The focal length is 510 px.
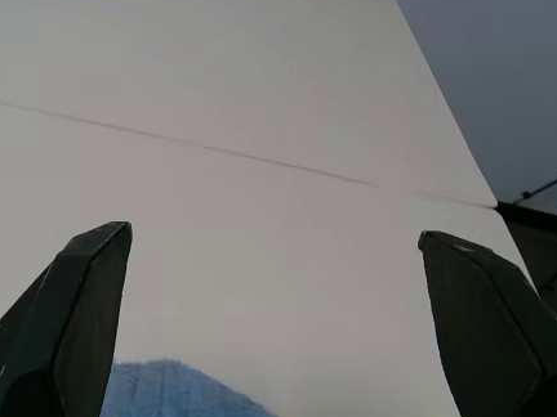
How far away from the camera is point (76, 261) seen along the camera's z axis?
0.300 ft

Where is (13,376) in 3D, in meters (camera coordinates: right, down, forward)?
(-0.038, 0.024, 0.069)

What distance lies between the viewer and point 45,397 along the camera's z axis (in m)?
0.07

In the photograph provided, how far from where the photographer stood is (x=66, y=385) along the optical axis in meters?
0.08

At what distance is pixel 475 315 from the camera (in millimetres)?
101

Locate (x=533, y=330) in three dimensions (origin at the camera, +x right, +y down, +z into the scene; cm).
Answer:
(4.2, 2.0, 8.7)

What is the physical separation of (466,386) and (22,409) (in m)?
0.08

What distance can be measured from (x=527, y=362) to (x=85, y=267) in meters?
0.08

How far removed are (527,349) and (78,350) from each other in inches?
2.90

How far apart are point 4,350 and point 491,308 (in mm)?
84

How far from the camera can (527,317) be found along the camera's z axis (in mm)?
90

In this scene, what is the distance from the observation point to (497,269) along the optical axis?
10.0 cm

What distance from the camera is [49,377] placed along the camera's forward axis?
72 millimetres

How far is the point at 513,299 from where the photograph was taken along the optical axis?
0.306 feet

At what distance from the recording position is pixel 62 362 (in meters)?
0.08

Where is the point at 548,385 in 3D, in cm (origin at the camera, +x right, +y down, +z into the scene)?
(4.1, 2.7, 8.1)
